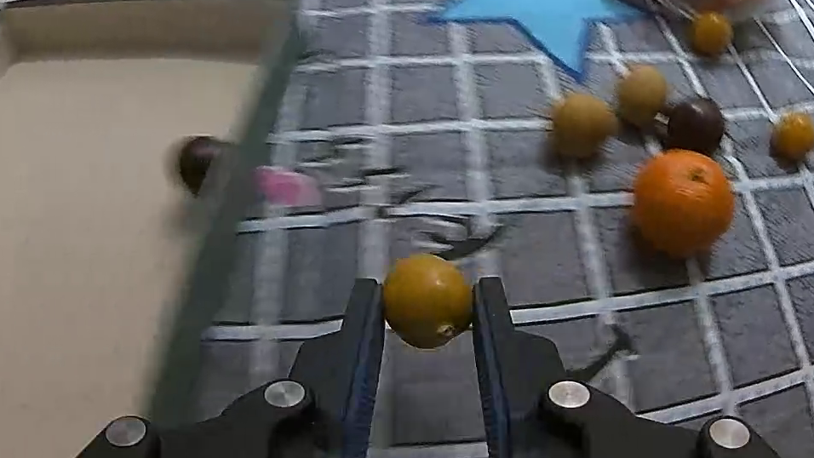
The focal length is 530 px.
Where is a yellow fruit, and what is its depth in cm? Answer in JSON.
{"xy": [425, 297], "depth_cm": 11.2}
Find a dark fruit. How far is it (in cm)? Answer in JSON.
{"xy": [695, 124], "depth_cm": 19.8}
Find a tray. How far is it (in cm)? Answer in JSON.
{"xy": [51, 305], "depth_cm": 15.8}
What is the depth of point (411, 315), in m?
0.112
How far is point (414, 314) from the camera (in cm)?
11.1
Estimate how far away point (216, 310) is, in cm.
16.5
